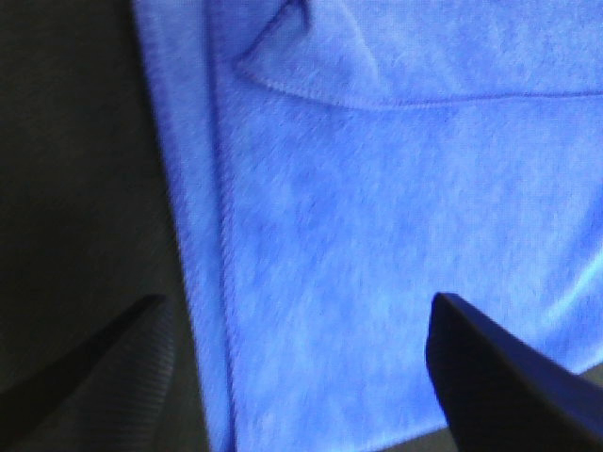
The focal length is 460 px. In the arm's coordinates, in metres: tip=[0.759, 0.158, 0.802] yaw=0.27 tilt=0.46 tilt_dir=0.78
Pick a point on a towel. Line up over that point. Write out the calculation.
Towel: at (377, 206)
Where the gripper would land: (228, 262)
Offset right in the picture ~ 0.067 m
Offset up in the picture ~ 0.020 m
Picture right, in the arm's axes = (cos(yaw), sin(yaw)) = (cos(0.27), sin(0.27)) = (0.964, 0.267)
Picture up, in the arm's axes = (-sin(yaw), cos(yaw)) = (-0.267, 0.964)
Move = offset right * picture right + offset up * picture up = 0.067 * (0.964, 0.267) + 0.020 * (-0.267, 0.964) = (0.059, 0.037) m
Target = tip + move = (0.759, 0.158) + (0.059, 0.037) = (0.818, 0.195) m
Distance to move = sqrt(0.059**2 + 0.037**2) = 0.070 m
Lined up to begin with (within 0.02 m)? 0.070 >= 0.02, so no
